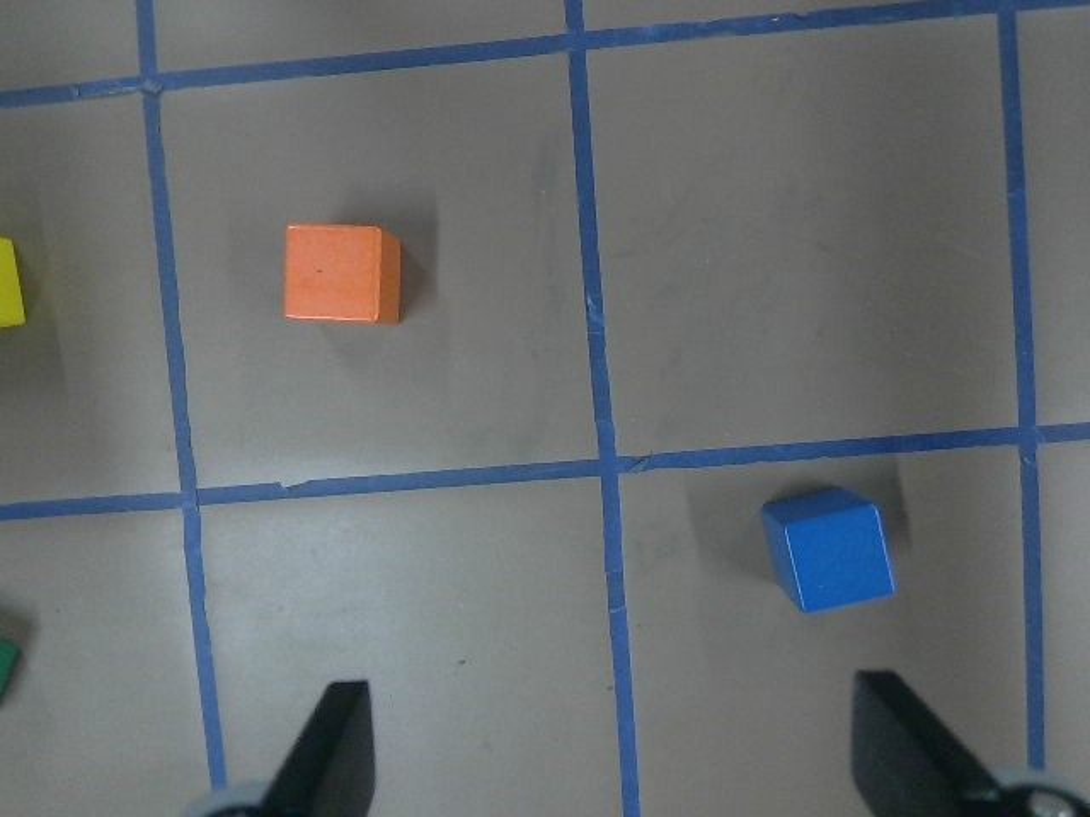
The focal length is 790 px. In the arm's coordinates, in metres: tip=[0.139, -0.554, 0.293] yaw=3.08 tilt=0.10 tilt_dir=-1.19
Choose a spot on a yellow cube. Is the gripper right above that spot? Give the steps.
Yellow cube: at (12, 315)
Where the gripper would land: (592, 505)
Offset right in the picture ≈ -0.328 m
Offset up in the picture ≈ 0.113 m
Picture right, in the arm's axes = (cos(yaw), sin(yaw)) = (cos(3.08), sin(3.08)) = (-0.998, 0.062)
Picture up, in the arm's axes = (-sin(yaw), cos(yaw)) = (-0.062, -0.998)
Move = offset right × picture right + offset up × picture up = -0.328 × (-0.998, 0.062) + 0.113 × (-0.062, -0.998) = (0.320, -0.133) m
Goal = tip + move = (0.139, -0.554) + (0.320, -0.133) = (0.459, -0.687) m
Distance to move = √(0.320² + (-0.133)²) = 0.347 m
Lined up (within 0.02 m)? 0.347 ≥ 0.02, so no
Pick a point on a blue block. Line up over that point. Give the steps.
Blue block: at (826, 540)
Where the gripper would land: (592, 505)
Offset right in the picture ≈ 0.119 m
Offset up in the picture ≈ -0.013 m
Picture right, in the arm's axes = (cos(yaw), sin(yaw)) = (cos(3.08), sin(3.08)) = (-0.998, 0.062)
Picture up, in the arm's axes = (-sin(yaw), cos(yaw)) = (-0.062, -0.998)
Move = offset right × picture right + offset up × picture up = 0.119 × (-0.998, 0.062) + (-0.013) × (-0.062, -0.998) = (-0.118, 0.020) m
Goal = tip + move = (0.139, -0.554) + (-0.118, 0.020) = (0.021, -0.534) m
Distance to move = √((-0.118)² + 0.020²) = 0.120 m
Already lined up (within 0.02 m)? 0.120 ≥ 0.02, so no
